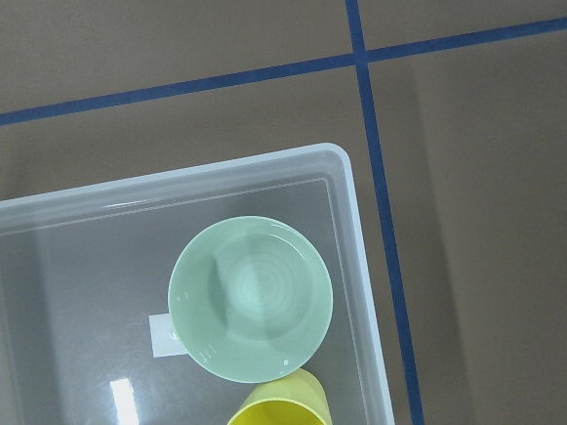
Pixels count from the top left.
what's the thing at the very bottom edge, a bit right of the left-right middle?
a yellow cup
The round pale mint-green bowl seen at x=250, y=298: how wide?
The breadth of the round pale mint-green bowl seen at x=250, y=298 is about 12.5 centimeters.
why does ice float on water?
ice is less dense than liquid water because water expands when it freezes.
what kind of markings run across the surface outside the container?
crossing dark blue lines
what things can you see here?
there's a pale green bowl and a yellow cup in a plastic bin, on a brownish-grey surface with blue lines.
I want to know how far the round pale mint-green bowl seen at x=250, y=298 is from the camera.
The camera is separated from the round pale mint-green bowl seen at x=250, y=298 by 37.2 centimeters.
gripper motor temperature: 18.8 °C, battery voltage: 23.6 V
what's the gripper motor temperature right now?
the gripper motor is at 18.8 °C.
